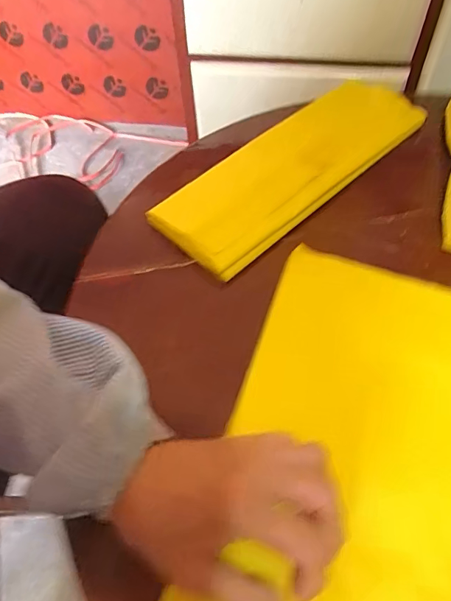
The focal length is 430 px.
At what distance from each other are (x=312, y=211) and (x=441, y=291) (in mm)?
156

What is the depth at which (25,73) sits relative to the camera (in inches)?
51.40

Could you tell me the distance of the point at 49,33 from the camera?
3.920 ft

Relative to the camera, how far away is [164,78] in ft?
4.011

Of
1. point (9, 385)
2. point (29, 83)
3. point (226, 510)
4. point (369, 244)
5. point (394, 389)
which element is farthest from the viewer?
point (29, 83)

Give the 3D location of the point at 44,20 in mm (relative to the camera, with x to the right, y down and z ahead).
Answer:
(-506, -782, 1162)

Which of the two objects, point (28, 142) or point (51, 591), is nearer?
point (51, 591)

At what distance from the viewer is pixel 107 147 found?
4.536ft

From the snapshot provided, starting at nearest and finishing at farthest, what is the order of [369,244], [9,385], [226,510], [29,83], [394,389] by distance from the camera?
1. [226,510]
2. [9,385]
3. [394,389]
4. [369,244]
5. [29,83]

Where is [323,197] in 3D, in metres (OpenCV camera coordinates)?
(0.109, -0.115, 0.474)

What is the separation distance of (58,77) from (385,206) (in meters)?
1.246

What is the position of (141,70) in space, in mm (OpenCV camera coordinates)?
(-247, -680, 1236)

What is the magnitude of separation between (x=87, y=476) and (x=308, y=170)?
37.4 cm

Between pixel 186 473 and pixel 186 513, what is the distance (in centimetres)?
2.1

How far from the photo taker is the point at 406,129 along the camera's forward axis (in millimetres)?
525

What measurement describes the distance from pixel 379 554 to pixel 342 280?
0.205 metres

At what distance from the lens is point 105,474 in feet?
0.859

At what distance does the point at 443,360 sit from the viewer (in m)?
0.347

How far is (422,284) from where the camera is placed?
0.387 m

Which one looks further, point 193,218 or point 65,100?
point 65,100

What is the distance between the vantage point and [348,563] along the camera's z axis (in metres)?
0.284

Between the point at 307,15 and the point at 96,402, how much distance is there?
2.041ft
